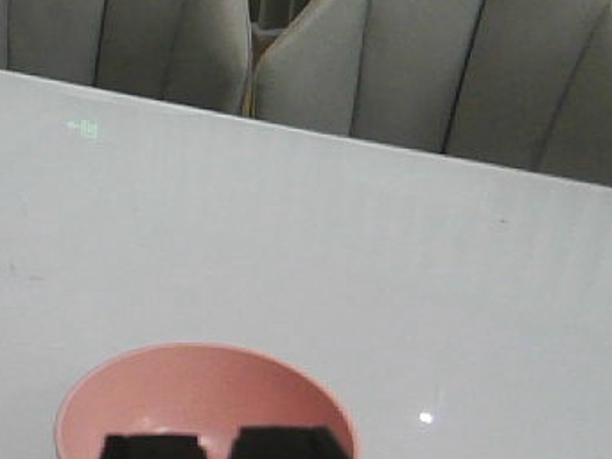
- Which of the two, pixel (444, 0) or pixel (45, 97), is further from the camera? Reply in plain English.
- That would be pixel (444, 0).
- Need depth of pixel (435, 158) from the camera. Reply in plain English.
- It's about 893 mm away.
- Which of pixel (262, 171) and the bowl at (207, 413) is at the greater distance from the camera? Reply in plain English.
- Pixel (262, 171) is more distant.
- Range to pixel (365, 237)? Reply in plain English.
- Roughly 716 mm.
- Tell me how much more distant pixel (198, 72) is than pixel (61, 375). Reply in plain English.
- That's about 648 mm.
- Length of the straight line joining pixel (198, 72) and the bowl at (207, 413)? Reply in plain English.
- It's about 782 mm.
- How far are pixel (435, 158) and pixel (61, 375) from each other? Reply in plain English.
- Best guess: 500 mm.
